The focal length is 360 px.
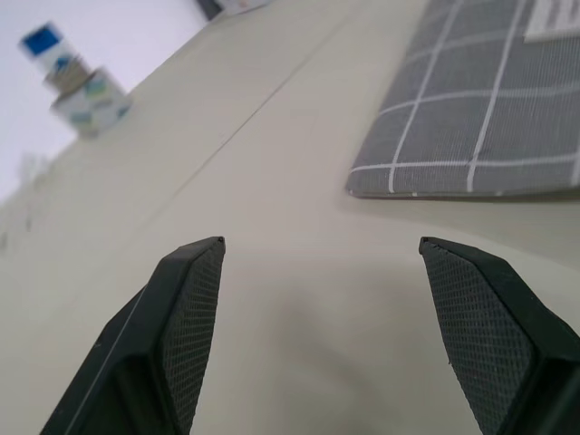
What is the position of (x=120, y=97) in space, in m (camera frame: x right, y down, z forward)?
(-0.253, -0.183, 0.528)

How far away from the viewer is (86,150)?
0.500m

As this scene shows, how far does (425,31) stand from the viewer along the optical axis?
0.234m

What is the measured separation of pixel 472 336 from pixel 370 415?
0.125 ft

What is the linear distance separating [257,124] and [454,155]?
0.180 m

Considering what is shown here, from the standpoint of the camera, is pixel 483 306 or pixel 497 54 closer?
pixel 483 306

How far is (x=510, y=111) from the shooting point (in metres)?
0.157

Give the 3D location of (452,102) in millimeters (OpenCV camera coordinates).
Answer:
(82, -59, 177)

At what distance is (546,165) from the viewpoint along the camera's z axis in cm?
13.2

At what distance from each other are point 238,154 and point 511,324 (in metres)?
0.244

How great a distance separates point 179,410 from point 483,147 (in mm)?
151

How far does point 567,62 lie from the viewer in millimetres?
157

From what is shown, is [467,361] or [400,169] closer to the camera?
[467,361]

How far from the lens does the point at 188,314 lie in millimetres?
69

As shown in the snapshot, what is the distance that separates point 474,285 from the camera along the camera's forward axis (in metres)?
0.074

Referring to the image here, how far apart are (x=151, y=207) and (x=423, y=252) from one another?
0.246 metres

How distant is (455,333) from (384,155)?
0.115m

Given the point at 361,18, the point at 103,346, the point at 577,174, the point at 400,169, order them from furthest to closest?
the point at 361,18, the point at 400,169, the point at 577,174, the point at 103,346

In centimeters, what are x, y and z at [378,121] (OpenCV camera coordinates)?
(5.1, -5.6, 20.3)

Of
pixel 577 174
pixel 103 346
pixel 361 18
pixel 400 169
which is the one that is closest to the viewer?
pixel 103 346

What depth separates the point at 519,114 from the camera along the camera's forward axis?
153 mm

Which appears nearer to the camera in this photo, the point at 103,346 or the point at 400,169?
the point at 103,346

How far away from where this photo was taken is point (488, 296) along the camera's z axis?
0.225ft
